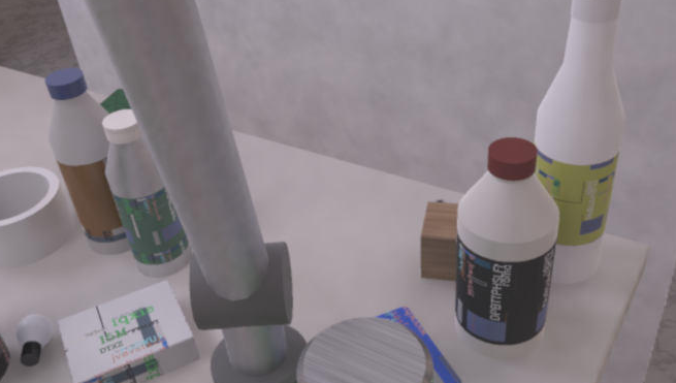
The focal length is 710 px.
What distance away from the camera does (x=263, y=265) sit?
42.1 centimetres

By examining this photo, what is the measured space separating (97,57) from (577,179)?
106.0 centimetres

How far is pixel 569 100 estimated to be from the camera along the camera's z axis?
487mm

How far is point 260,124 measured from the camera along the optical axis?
3.921 ft

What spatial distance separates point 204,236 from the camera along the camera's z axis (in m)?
0.37

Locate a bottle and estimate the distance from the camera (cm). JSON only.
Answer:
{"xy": [143, 200], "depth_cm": 56.8}

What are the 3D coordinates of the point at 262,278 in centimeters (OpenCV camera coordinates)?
(-4.5, 5.2, 42.6)

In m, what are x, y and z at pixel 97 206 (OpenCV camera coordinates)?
(-0.207, 0.013, 0.613)

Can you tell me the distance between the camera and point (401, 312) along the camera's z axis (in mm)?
559

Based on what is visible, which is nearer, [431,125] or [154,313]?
[154,313]

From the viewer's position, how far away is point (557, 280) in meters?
0.57

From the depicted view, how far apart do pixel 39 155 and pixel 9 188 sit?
115 millimetres

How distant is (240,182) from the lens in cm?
36.1

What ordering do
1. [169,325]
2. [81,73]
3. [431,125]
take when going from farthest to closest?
1. [431,125]
2. [81,73]
3. [169,325]

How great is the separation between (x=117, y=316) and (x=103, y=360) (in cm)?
4.4

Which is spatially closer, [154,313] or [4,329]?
[154,313]

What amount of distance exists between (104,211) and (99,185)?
2.7cm

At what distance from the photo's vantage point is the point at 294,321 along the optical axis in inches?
22.11
